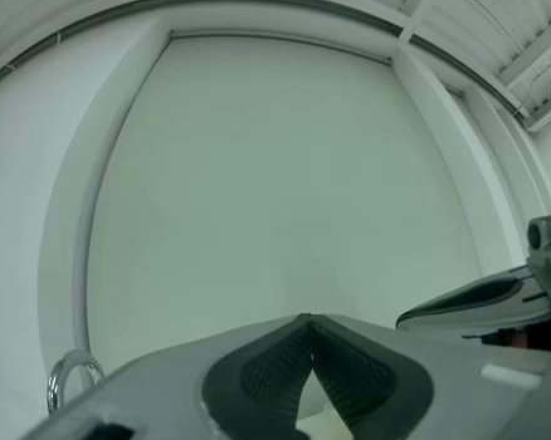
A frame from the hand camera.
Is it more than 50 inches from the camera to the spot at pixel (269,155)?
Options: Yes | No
No

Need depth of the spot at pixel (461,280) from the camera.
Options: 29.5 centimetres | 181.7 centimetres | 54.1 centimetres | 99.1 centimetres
54.1 centimetres

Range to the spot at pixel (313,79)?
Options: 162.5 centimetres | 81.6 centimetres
81.6 centimetres

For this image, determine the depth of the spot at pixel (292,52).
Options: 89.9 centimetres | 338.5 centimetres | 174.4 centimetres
89.9 centimetres

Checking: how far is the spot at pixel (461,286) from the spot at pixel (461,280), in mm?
22 millimetres

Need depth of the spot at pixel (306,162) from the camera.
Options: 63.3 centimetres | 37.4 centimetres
63.3 centimetres

